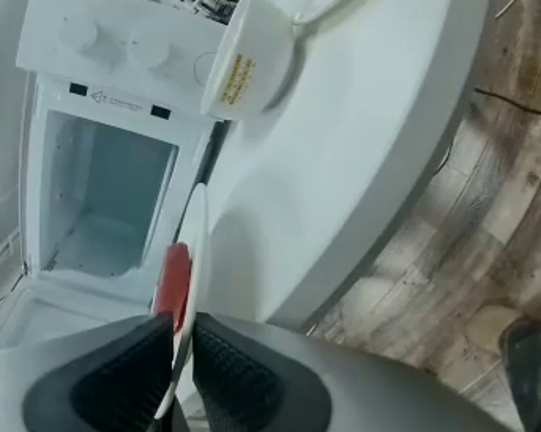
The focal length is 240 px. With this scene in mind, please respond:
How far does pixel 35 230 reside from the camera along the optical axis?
0.233m

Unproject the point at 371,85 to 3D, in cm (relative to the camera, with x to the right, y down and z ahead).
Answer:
(4.2, -4.9, 9.0)

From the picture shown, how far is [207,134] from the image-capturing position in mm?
266

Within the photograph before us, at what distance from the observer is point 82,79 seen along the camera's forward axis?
0.163 metres

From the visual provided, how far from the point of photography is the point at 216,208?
9.14 inches

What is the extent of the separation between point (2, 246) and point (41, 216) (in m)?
3.883

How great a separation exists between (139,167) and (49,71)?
33.9 centimetres

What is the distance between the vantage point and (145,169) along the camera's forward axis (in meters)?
0.476

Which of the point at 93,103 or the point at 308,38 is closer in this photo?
the point at 308,38

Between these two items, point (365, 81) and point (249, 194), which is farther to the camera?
point (249, 194)

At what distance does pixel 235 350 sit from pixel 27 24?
317 mm

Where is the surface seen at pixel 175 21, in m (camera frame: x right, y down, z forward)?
(-0.073, -0.182, 0.167)

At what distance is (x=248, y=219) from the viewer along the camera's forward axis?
16.2 cm

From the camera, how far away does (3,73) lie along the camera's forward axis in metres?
1.688

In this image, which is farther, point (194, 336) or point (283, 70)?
point (283, 70)

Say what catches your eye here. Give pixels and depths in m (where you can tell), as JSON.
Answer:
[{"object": "bowl", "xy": [246, 67], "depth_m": 0.121}, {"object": "microwave", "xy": [101, 153], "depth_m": 0.418}, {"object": "plate", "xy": [196, 226]}, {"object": "food", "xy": [174, 279]}, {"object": "floor", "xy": [527, 215]}]

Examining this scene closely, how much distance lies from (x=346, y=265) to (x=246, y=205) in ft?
0.288

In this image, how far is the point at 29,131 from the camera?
6.86 inches
